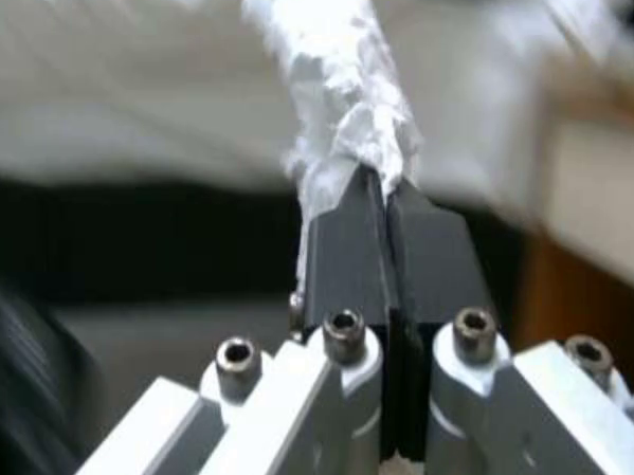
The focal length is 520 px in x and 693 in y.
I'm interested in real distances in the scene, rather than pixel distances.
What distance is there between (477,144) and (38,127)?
0.535m

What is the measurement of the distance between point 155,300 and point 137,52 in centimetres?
22.3

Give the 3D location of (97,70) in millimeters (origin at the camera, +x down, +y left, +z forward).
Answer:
(-127, 222, 521)

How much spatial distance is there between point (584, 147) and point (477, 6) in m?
0.210

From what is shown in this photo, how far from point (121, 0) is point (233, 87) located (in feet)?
0.434

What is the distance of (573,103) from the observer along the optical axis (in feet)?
2.304

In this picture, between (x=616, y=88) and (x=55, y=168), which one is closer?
(x=55, y=168)

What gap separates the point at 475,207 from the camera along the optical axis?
0.704 metres

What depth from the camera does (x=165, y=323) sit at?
62.3cm

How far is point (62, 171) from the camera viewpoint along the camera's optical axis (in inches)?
21.57

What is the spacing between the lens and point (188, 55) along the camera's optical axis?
54.1cm

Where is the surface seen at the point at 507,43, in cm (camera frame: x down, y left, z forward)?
(-20.4, -26.6, 69.9)

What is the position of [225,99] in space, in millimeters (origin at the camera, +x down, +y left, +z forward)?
(-116, 103, 578)

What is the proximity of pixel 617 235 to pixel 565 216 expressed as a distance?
98 mm

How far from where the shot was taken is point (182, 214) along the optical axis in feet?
2.008

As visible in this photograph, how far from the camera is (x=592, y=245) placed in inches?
26.93

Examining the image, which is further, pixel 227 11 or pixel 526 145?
pixel 526 145

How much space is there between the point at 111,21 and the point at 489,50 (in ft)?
1.580

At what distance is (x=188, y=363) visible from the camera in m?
0.623

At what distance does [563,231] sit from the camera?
2.422 ft

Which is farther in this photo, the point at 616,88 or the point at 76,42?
the point at 616,88
